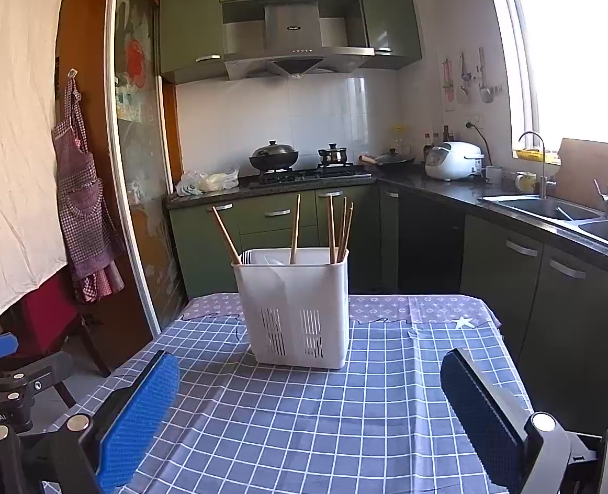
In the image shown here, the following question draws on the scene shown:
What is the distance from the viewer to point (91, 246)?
1.168 m

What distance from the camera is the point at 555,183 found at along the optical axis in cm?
104.6

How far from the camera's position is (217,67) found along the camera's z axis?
5.966 feet

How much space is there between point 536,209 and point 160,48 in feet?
7.282

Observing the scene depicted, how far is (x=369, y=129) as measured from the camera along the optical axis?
7.768 feet

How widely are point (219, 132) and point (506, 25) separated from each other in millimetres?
2012

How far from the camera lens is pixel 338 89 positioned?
2248 mm

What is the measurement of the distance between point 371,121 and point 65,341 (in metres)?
2.469

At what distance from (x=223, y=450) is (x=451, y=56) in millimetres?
2241

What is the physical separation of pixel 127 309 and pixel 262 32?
2055mm

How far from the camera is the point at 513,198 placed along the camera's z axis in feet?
3.500

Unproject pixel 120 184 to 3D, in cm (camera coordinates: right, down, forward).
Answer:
(-75.7, -26.8, 116.4)

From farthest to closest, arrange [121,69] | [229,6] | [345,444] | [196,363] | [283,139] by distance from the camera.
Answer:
1. [283,139]
2. [229,6]
3. [121,69]
4. [196,363]
5. [345,444]

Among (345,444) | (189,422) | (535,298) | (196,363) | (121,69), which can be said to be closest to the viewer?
(345,444)

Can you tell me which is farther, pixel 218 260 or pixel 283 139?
pixel 283 139

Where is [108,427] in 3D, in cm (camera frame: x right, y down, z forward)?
(-5.1, 4.6, 6.3)

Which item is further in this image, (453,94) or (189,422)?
(453,94)

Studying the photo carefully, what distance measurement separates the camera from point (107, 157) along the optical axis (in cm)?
113.9

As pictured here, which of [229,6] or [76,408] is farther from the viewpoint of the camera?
[229,6]

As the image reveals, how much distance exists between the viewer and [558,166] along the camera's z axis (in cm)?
105.7

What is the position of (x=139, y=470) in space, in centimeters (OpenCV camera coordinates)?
(-18.4, 24.3, 25.8)

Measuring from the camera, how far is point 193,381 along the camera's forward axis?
1.366 ft

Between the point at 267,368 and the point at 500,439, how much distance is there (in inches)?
16.23
